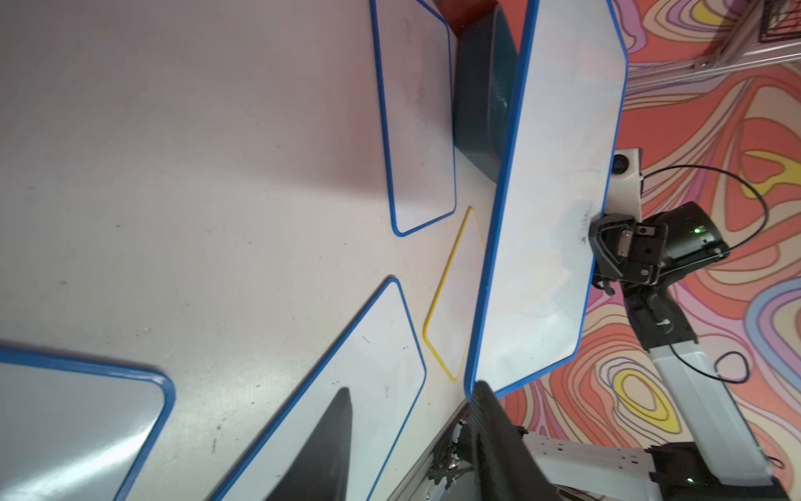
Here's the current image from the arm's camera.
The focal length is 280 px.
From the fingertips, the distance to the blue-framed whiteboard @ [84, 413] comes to one hundred eighty-two millimetres.
